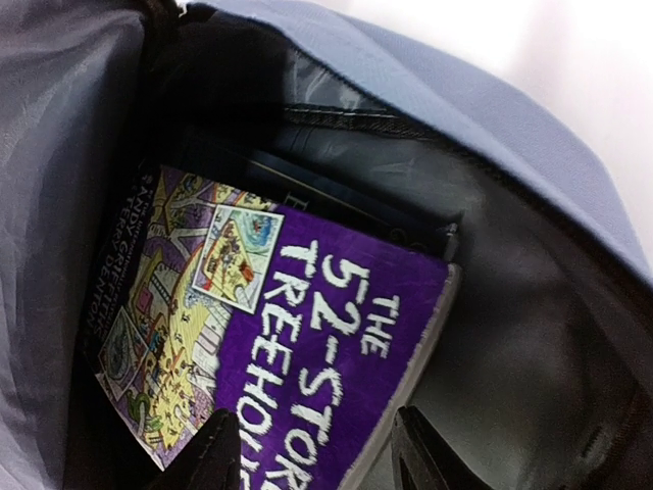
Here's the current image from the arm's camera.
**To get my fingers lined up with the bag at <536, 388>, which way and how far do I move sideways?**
right by 7.9 centimeters

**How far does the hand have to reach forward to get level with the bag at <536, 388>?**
1.1 centimeters

